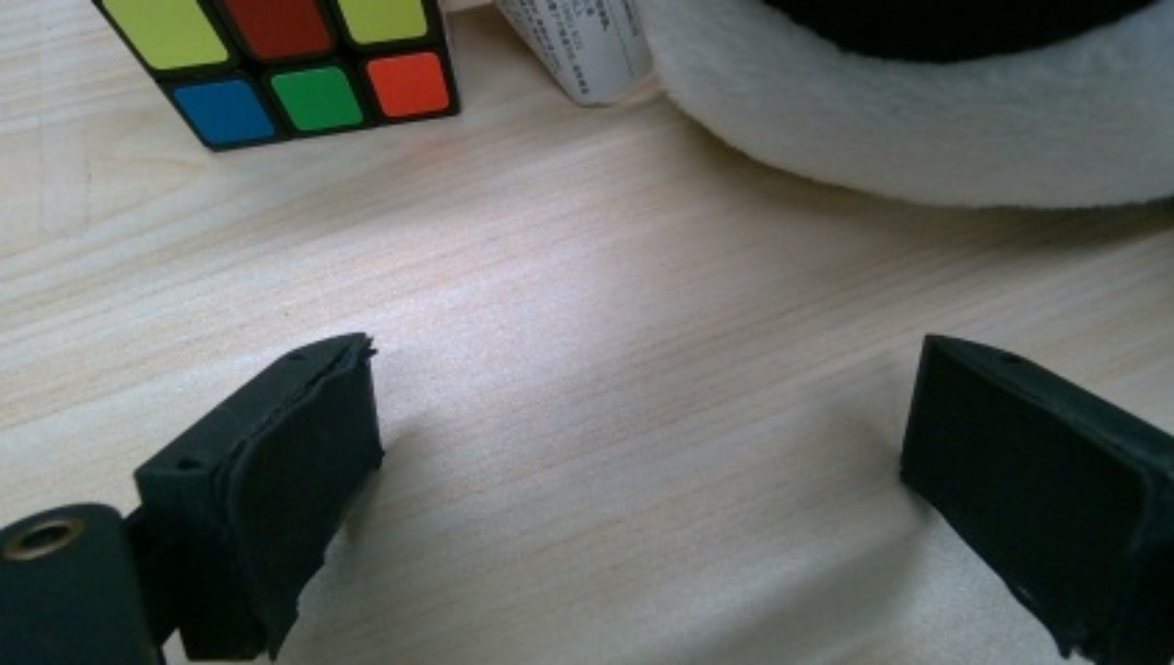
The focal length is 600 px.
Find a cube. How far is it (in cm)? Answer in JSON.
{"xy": [297, 65], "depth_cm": 11.5}
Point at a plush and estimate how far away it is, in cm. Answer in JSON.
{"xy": [942, 126], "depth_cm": 7.7}
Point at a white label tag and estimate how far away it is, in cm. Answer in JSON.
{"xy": [577, 48], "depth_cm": 12.3}
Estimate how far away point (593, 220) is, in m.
0.122
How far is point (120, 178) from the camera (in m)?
0.128
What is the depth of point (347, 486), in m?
0.079
